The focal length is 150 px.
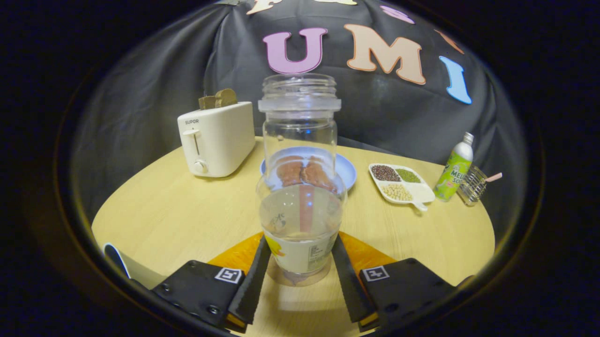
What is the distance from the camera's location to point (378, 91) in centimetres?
46.6

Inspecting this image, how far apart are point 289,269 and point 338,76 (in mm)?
676

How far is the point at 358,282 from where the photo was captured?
0.062 metres

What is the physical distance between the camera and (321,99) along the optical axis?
67mm

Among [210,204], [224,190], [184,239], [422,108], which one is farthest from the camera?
[422,108]

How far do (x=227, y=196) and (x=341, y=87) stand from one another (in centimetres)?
58.9

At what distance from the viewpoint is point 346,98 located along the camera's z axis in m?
0.536

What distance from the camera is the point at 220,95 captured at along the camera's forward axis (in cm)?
29.4

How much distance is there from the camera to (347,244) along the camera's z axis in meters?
0.115

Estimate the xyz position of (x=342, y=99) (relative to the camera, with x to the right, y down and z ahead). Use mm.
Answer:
(160, -350, 544)

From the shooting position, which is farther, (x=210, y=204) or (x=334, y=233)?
(x=210, y=204)

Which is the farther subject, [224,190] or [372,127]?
[372,127]

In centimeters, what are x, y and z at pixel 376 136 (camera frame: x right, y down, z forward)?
(32.1, -18.9, 59.9)

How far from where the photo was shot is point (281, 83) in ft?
0.206

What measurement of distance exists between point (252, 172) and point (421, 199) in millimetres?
391

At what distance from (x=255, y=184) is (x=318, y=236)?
0.811 ft

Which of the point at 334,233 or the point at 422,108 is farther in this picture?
the point at 422,108

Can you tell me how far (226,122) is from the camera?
0.272m

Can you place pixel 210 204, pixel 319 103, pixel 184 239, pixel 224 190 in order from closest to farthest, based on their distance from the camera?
pixel 319 103 → pixel 184 239 → pixel 210 204 → pixel 224 190

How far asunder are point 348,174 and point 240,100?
703mm

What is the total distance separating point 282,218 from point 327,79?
0.092 meters

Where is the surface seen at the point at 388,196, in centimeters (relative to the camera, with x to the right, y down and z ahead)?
(16.8, 5.0, 26.7)

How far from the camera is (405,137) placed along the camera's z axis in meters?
0.544
